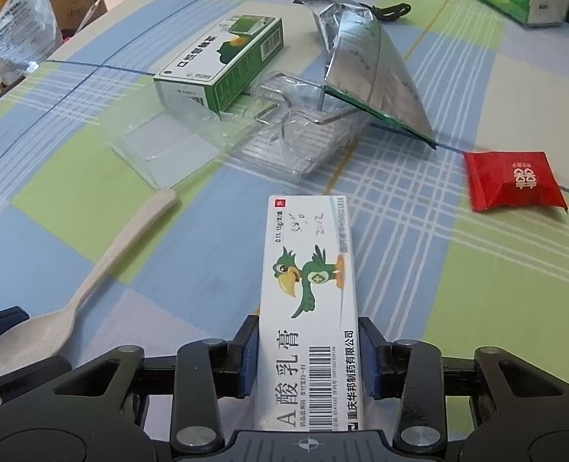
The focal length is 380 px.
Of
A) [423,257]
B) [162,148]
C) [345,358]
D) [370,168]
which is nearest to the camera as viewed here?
[345,358]

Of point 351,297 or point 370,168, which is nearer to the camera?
point 351,297

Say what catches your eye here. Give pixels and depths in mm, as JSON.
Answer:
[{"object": "beige spoon", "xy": [68, 310], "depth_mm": 179}, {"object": "white ointment box", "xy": [309, 310], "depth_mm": 135}]

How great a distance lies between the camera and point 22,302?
0.19m

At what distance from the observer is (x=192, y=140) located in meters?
0.26

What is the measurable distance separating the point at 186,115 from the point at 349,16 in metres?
0.14

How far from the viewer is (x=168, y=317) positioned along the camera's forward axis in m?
0.18

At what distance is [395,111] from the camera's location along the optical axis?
0.22m

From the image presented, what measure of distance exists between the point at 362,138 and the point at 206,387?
21.1 centimetres

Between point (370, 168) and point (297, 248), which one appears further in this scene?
point (370, 168)

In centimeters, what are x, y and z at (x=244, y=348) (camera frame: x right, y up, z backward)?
(-1.2, -3.3, -10.4)

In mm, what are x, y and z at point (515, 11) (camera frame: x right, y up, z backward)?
(271, 266, -341)

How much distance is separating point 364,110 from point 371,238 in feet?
0.24

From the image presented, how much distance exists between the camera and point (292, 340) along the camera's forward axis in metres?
0.13

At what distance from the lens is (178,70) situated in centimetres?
26.4

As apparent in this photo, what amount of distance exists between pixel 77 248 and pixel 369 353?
0.19 meters

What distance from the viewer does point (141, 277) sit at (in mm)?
197

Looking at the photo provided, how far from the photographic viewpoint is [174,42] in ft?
1.17
